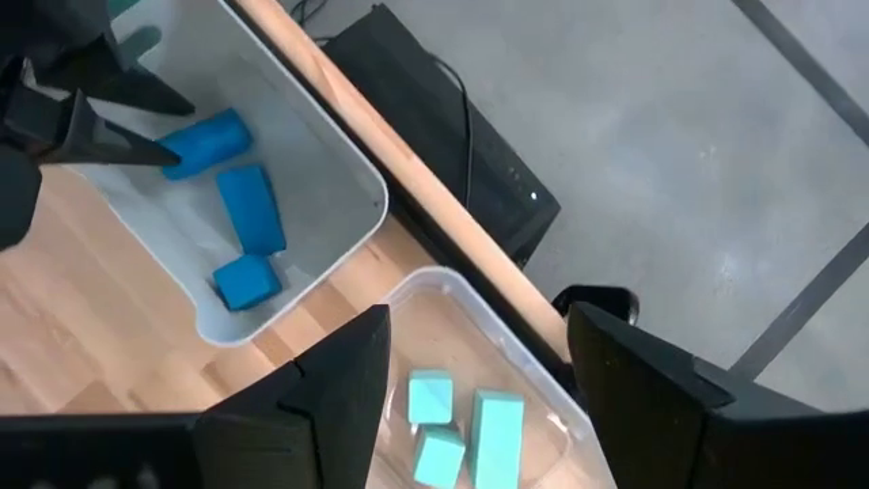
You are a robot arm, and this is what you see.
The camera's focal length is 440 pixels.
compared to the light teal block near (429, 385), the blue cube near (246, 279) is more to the left in this shot.
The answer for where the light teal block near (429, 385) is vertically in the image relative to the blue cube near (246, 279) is down.
